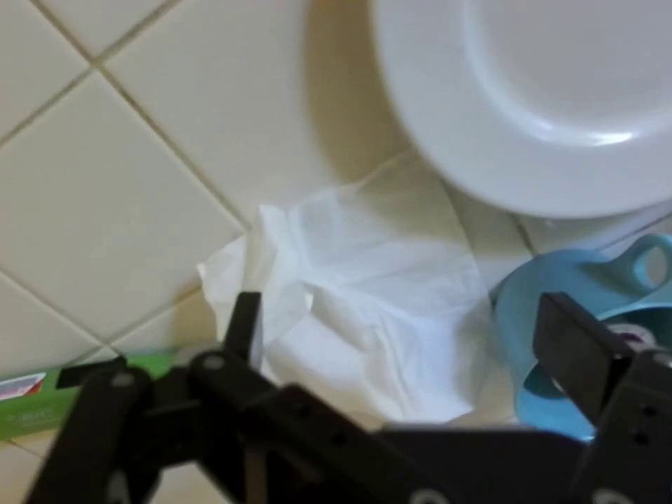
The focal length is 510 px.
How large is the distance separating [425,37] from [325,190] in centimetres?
7.9

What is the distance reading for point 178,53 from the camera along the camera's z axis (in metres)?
0.197

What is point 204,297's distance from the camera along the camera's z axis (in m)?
0.270

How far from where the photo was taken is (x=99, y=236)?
0.785ft

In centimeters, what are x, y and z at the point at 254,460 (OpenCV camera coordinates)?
(-1.5, 3.9, 9.6)

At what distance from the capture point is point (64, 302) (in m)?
0.259

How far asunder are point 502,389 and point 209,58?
26.8cm

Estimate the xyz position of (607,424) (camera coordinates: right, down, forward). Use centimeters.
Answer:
(4.6, 2.9, 9.1)

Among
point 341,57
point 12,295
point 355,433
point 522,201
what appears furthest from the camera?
point 12,295

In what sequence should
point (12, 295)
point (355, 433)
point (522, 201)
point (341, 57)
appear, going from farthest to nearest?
point (12, 295), point (522, 201), point (341, 57), point (355, 433)

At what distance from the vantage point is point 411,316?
0.279 m

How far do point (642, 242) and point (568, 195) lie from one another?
38 mm

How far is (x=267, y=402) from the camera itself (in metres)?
0.093

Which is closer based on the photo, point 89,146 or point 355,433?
point 355,433

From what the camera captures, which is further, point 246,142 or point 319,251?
point 319,251

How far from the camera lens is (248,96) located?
21.0cm

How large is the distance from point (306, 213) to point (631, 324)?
0.572ft

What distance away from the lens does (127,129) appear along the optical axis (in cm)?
21.1

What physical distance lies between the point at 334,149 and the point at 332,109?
1.8 centimetres

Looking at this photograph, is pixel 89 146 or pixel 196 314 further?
pixel 196 314

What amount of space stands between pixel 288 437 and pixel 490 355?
24.6 cm

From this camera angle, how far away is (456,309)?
11.29 inches

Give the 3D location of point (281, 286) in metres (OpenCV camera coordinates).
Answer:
(-0.026, 0.016, 0.242)
